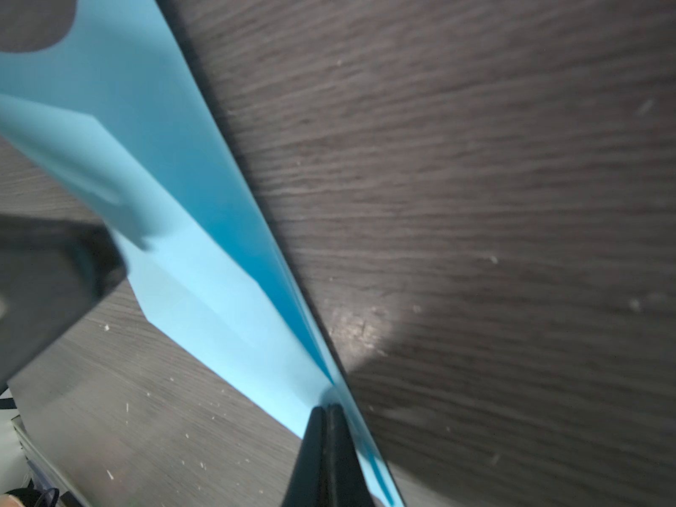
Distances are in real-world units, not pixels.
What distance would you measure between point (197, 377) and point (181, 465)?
78 mm

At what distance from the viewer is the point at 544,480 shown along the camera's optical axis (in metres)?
0.068

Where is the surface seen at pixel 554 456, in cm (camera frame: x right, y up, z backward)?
(5.0, -4.3, -6.5)

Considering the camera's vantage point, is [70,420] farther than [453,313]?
Yes

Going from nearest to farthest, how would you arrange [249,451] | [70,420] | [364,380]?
[364,380] → [249,451] → [70,420]

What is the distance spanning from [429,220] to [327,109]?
3.6cm

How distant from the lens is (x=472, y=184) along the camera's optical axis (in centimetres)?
6.0

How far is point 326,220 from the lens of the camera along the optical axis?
0.078 m

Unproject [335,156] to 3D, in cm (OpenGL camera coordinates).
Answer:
(-0.1, 2.3, -7.3)

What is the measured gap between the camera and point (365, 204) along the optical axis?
0.236 feet

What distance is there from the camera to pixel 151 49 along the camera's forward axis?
3.40 inches

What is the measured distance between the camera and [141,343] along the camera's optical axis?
0.153 m

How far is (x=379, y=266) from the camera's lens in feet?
0.245

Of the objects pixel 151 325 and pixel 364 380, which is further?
pixel 151 325

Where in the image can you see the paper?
(207,285)

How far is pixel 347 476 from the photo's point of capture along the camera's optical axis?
6.3 centimetres

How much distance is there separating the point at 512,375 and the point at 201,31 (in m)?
0.118
